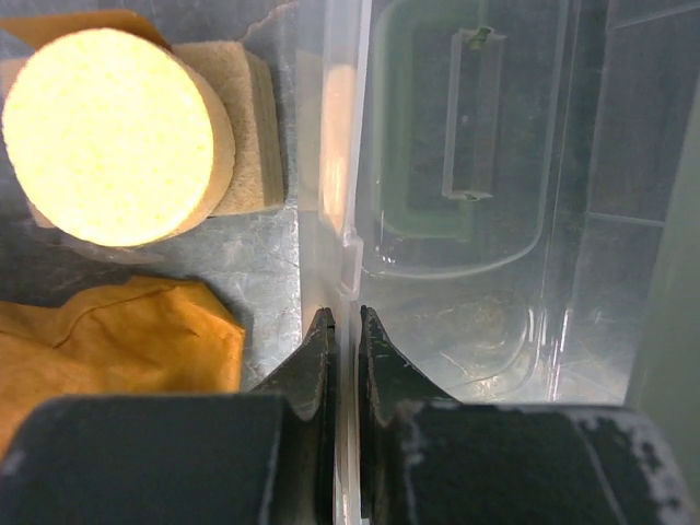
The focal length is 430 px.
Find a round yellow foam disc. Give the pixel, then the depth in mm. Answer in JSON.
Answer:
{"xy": [109, 131], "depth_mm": 214}

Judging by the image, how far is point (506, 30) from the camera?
276 millimetres

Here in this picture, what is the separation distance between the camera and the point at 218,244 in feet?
1.043

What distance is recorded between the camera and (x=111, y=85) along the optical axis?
20.9cm

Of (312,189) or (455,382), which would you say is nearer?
(312,189)

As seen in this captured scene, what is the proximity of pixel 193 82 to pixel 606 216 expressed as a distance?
279mm

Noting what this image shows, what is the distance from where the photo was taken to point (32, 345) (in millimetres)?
234

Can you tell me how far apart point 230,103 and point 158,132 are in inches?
1.98

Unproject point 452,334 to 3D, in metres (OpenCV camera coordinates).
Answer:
(0.072, 0.053, 0.324)

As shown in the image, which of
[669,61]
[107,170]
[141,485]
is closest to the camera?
[141,485]

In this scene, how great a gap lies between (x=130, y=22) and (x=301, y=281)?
18.8cm

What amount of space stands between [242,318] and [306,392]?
264mm

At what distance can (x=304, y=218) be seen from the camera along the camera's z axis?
0.309 m

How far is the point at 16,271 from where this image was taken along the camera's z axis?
1.079 feet

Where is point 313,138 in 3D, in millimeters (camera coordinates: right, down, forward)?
(-29, -85, 292)

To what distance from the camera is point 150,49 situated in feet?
0.674

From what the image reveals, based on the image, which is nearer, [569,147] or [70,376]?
[70,376]

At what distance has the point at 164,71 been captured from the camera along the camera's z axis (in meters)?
0.207
